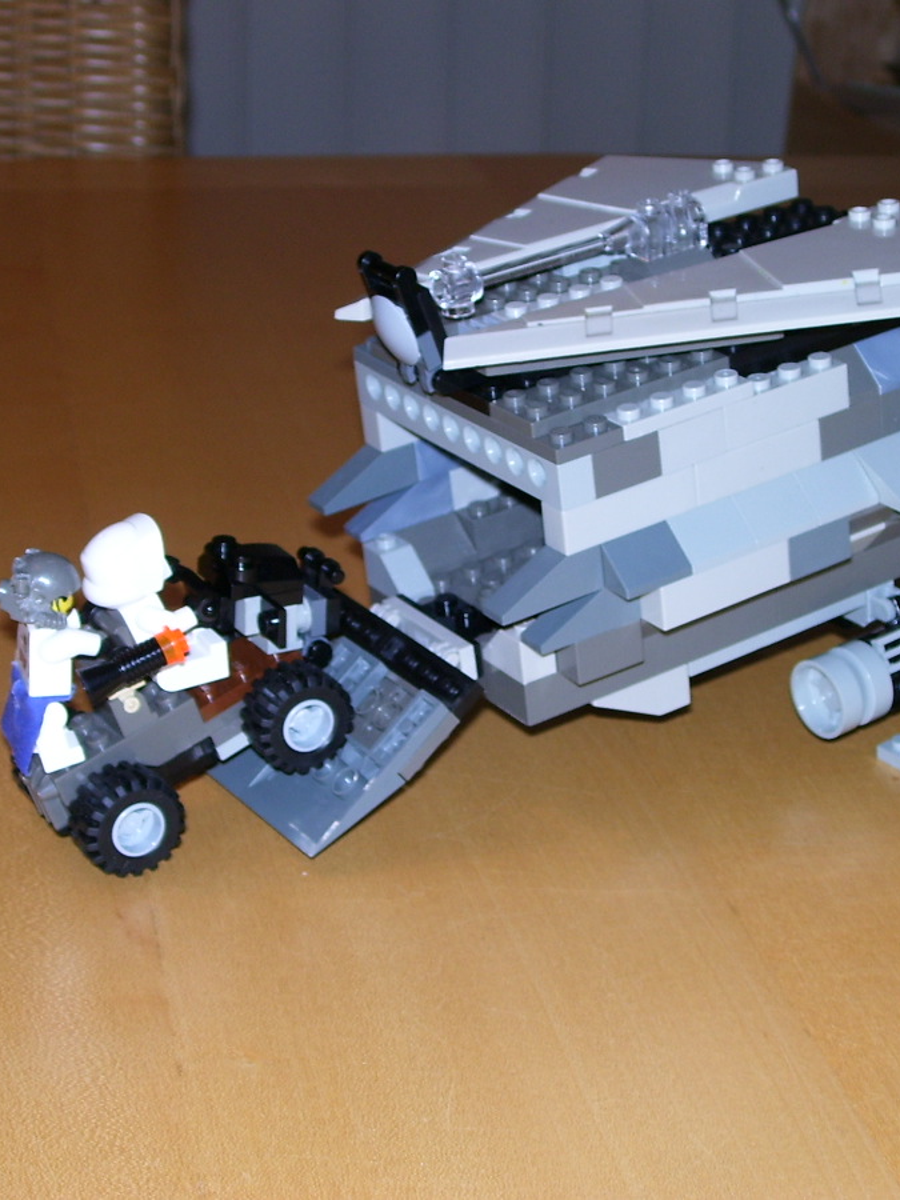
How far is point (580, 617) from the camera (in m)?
0.516
